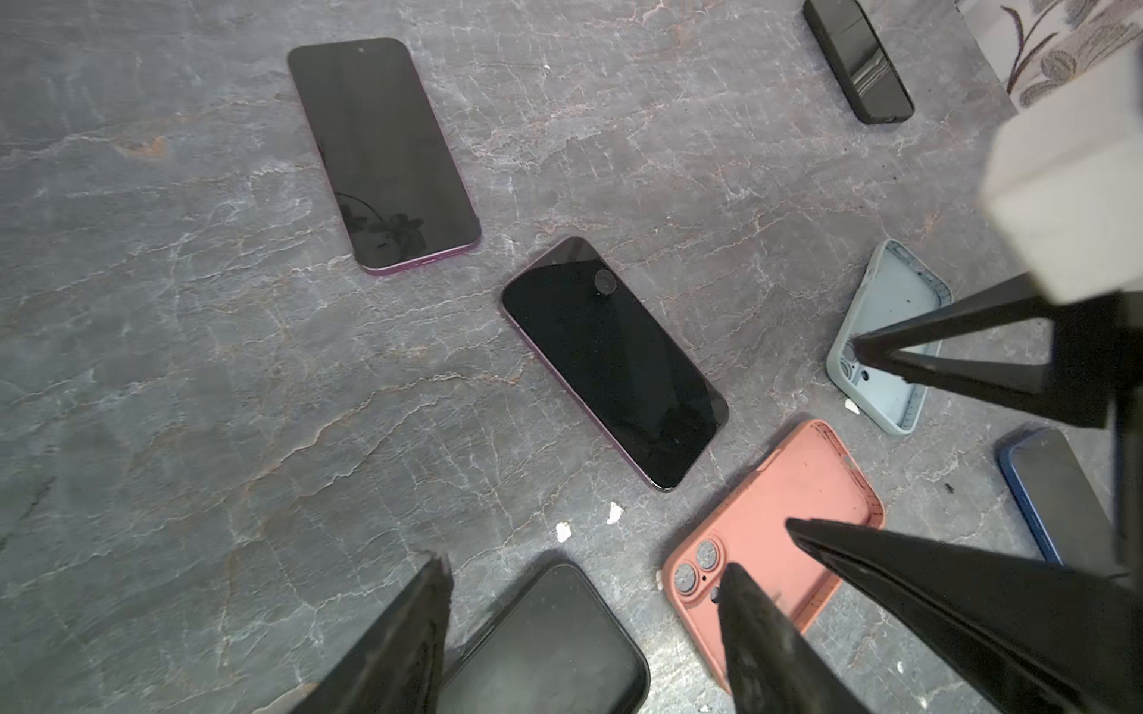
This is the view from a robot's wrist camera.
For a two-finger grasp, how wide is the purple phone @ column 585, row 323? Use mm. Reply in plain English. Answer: Looks like 69 mm.
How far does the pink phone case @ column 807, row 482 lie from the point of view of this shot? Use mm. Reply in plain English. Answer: The pink phone case @ column 807, row 482 sits about 254 mm away.
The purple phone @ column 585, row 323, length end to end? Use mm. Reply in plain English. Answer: It's about 145 mm long.
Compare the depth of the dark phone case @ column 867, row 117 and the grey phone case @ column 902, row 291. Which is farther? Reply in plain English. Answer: It would be the dark phone case.
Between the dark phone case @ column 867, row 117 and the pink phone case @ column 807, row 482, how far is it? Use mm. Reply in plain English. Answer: Approximately 344 mm.
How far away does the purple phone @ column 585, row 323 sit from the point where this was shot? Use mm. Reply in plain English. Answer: The camera is 240 mm from the purple phone @ column 585, row 323.
